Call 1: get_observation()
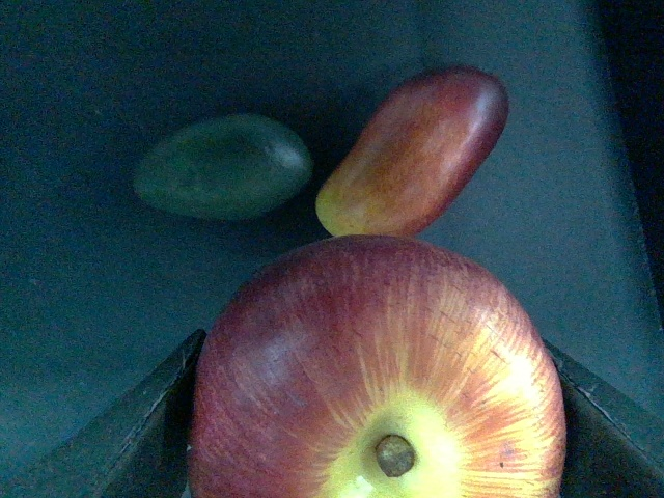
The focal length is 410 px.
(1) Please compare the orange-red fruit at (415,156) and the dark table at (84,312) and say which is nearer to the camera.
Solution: the orange-red fruit
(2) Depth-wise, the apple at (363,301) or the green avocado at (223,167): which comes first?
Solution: the apple
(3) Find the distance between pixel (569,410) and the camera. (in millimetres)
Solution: 80 mm
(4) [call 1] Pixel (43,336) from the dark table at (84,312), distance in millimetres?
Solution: 28 mm
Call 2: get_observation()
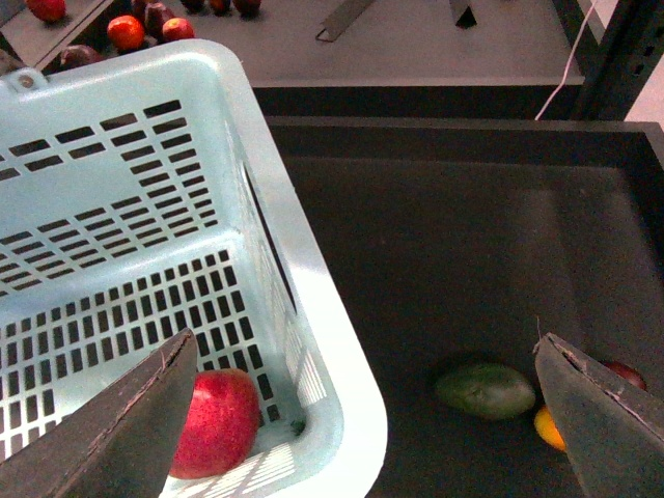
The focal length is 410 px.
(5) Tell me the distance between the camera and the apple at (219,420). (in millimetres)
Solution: 277 mm
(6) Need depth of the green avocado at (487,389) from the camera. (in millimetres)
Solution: 426 mm
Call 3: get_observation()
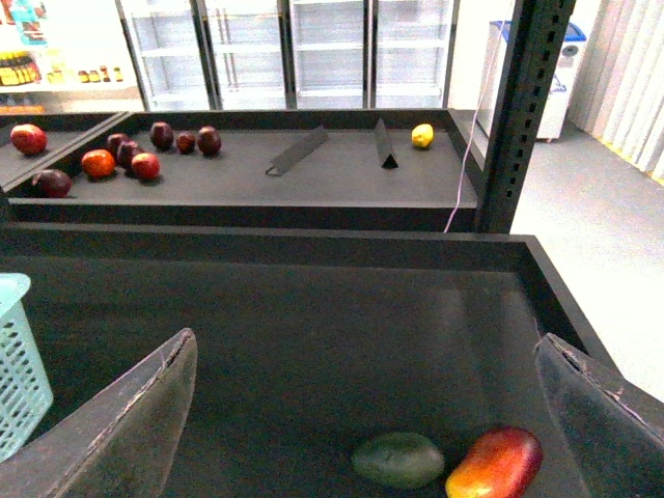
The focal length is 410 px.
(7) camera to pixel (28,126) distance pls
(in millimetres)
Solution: 1434 mm
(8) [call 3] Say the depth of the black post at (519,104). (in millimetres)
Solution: 654 mm
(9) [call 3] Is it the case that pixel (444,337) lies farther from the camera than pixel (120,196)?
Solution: no
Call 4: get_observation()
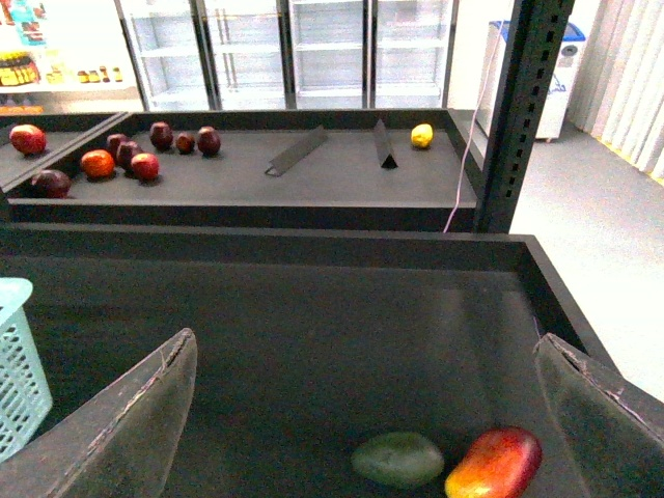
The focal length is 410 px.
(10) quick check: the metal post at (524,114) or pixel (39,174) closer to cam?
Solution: the metal post at (524,114)
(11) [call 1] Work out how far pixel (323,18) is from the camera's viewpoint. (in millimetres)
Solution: 277 mm
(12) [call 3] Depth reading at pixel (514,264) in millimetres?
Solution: 789 mm
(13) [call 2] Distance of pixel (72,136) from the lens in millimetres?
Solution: 285 mm
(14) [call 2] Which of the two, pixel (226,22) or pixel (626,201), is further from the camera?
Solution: pixel (226,22)
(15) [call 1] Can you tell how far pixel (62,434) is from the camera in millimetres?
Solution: 236 mm
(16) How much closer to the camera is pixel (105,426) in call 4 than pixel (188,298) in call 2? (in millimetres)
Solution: 329 mm
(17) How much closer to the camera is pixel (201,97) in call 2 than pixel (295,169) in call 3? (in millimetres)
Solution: 942 mm
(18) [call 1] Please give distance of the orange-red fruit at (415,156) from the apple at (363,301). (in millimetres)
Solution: 156 mm
